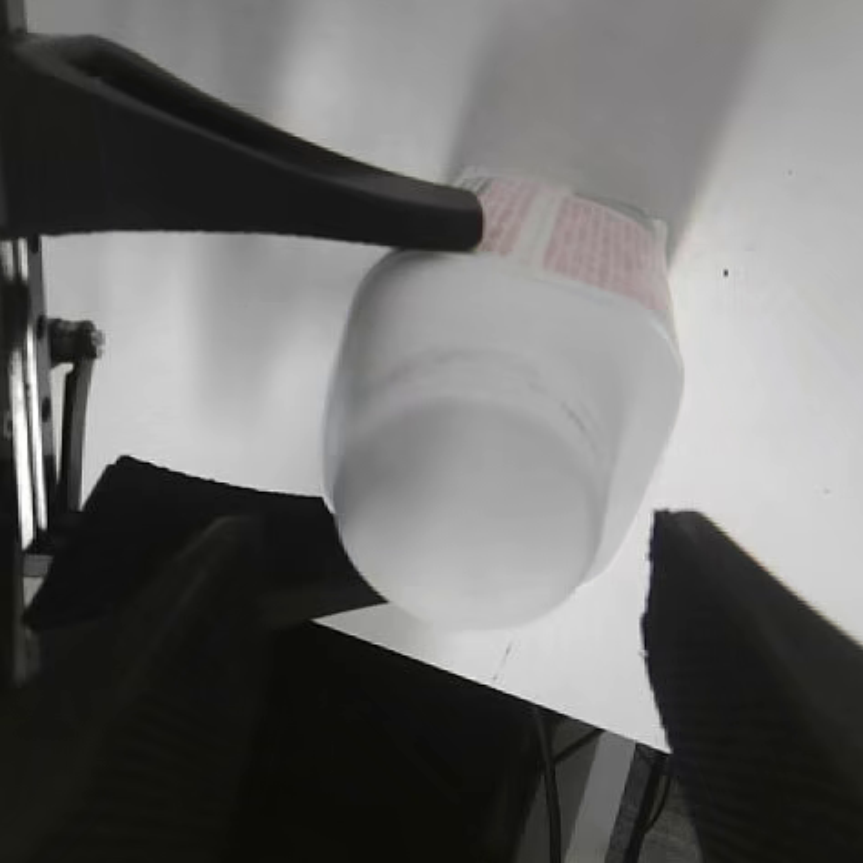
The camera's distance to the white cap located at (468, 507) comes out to twelve centimetres.
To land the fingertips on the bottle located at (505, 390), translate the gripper one centimetre to the right, two centimetres up and one centimetre forward.
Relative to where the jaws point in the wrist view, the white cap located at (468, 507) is one centimetre up.
